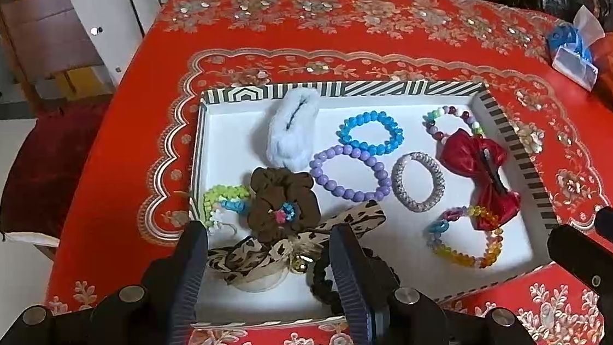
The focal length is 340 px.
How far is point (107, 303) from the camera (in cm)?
7.1
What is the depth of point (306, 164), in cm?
30.6
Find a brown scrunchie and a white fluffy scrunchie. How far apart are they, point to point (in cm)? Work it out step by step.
Brown scrunchie: at (284, 201), depth ≈ 26.8 cm
White fluffy scrunchie: at (293, 126), depth ≈ 28.4 cm
Gap across the image ≈ 6.2 cm
Depth gap = 28.4 - 26.8 = 1.6 cm
Total distance = √(gap across the image² + depth gap²) = √(6.2² + 1.6²) = 6.4 cm
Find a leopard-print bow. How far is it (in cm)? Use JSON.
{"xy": [297, 237], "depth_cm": 25.0}
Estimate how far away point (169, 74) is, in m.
0.414
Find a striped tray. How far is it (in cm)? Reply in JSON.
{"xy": [513, 148], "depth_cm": 29.2}
